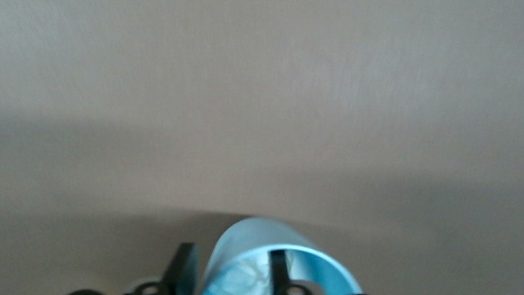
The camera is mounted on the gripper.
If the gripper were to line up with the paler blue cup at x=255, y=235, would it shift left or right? Right.
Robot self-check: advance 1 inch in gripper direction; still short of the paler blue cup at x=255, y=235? No.
